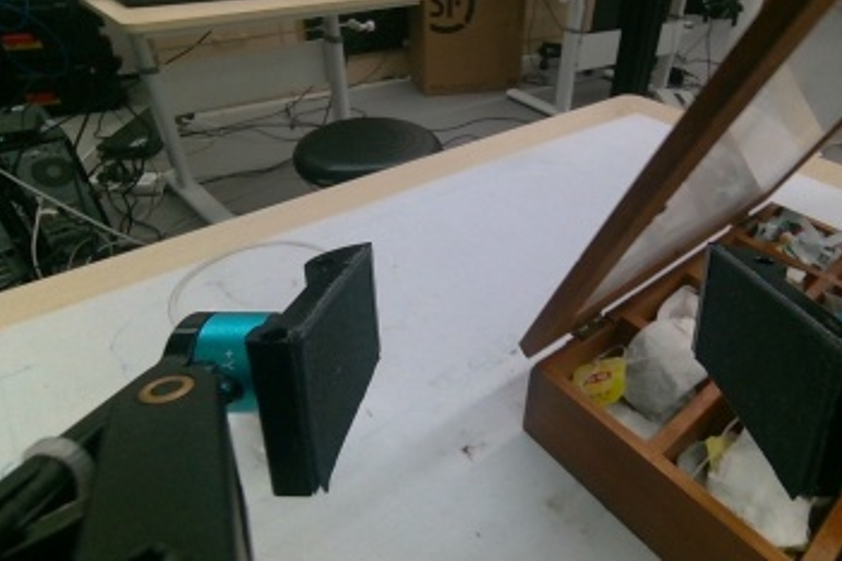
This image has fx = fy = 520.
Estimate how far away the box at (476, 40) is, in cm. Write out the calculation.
Real size ≈ 55.6 cm
Edges: (411, 40), (521, 40)
Apparent size = 521 − 411 = 110 px
Depth = focal length × real size / apparent size = 520 × 55.6 / 110 = 262.8 cm
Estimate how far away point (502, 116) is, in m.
2.45
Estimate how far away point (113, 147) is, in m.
1.89
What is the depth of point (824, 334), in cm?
7.0
